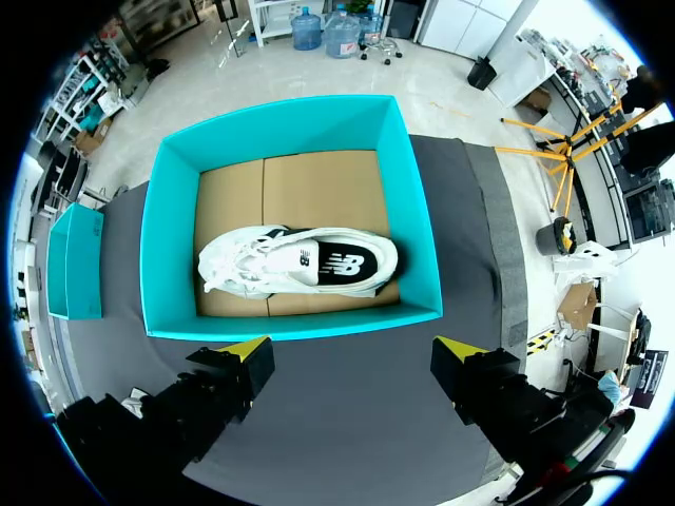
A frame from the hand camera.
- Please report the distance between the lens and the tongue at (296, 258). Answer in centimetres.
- The depth is 25.5 cm.
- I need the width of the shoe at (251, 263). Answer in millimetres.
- Around 73 mm across.
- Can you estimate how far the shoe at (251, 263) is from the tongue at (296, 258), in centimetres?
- About 6.0 cm apart.
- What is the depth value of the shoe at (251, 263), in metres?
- About 0.255 m.
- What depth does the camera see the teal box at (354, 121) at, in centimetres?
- It's 29.5 cm away.
